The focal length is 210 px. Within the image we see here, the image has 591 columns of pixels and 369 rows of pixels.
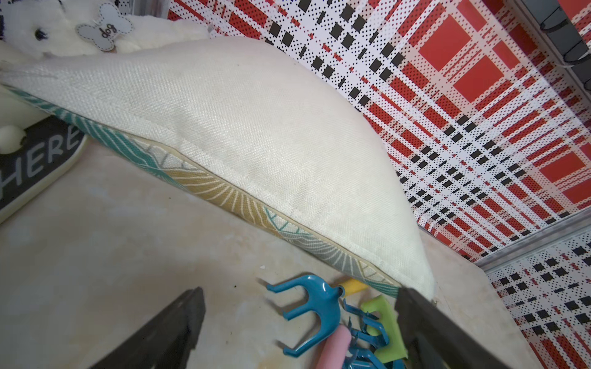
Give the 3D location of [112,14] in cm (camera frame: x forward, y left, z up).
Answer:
(24.5, 22.0, 18.6)

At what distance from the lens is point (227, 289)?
0.230 metres

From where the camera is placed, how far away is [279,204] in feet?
0.658

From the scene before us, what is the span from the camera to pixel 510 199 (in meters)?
0.635

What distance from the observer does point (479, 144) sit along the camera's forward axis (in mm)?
549

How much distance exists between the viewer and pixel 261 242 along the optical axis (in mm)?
292

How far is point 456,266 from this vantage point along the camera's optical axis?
2.035 ft

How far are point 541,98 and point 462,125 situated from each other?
15.0 centimetres

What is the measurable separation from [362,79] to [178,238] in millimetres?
475

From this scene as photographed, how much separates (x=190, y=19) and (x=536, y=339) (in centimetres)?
120.2

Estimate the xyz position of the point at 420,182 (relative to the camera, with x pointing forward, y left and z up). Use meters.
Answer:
(0.641, -0.378, -0.001)

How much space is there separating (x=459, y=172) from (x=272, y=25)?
0.617 metres

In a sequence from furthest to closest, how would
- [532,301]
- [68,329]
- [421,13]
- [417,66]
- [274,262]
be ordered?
[532,301] > [417,66] > [421,13] > [274,262] > [68,329]

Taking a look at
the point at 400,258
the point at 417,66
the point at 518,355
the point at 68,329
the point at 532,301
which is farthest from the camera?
the point at 532,301

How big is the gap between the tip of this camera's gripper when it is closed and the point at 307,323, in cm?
19.6

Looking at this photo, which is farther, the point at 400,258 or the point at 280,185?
the point at 400,258

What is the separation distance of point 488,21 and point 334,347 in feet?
1.938

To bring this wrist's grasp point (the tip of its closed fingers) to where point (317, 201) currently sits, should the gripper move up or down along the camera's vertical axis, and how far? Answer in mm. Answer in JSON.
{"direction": "up", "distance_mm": 33}

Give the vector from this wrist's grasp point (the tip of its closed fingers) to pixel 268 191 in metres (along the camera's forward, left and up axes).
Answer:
(0.101, 0.028, 0.043)

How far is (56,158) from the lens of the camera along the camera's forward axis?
0.186 meters

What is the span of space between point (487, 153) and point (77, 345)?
0.809 metres

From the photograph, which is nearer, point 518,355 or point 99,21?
point 99,21

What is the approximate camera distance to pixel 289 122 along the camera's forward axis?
0.668 feet

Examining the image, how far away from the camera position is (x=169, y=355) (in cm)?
7.8

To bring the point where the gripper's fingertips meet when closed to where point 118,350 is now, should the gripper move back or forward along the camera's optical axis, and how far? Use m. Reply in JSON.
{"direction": "back", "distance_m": 0.034}

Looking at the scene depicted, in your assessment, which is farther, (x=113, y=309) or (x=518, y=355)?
(x=518, y=355)

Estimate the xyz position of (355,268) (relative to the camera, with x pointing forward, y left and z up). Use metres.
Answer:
(0.243, -0.066, -0.094)
